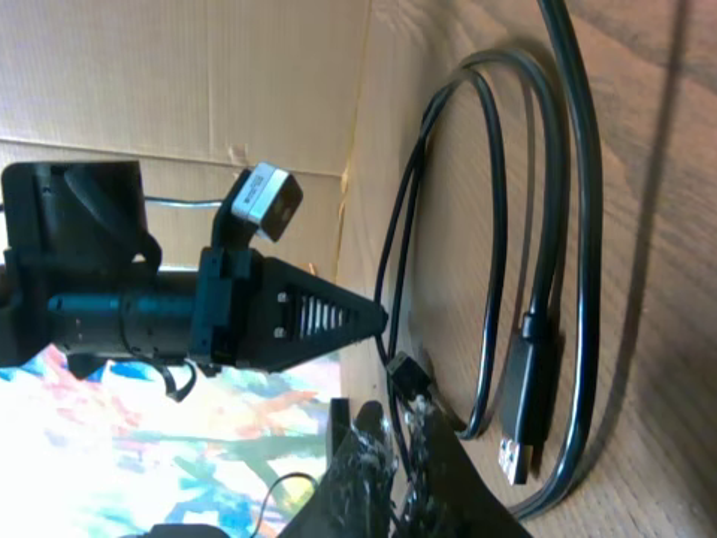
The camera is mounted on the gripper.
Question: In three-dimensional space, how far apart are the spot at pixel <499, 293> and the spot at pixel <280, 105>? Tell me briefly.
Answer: Roughly 680 mm in a straight line.

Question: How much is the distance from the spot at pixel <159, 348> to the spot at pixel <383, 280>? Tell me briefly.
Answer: About 147 mm.

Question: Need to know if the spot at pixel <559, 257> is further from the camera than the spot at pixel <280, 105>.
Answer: no

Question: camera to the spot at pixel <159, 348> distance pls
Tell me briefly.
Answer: Depth: 302 mm.

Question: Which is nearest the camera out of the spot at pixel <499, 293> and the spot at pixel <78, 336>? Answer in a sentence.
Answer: The spot at pixel <499, 293> is nearer the lens.

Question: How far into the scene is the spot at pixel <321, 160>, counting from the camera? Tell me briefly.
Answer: Looks like 800 mm.

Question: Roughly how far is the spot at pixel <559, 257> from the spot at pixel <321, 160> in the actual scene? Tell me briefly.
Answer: Roughly 714 mm in a straight line.

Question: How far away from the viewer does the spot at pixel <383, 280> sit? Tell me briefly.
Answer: About 334 mm.

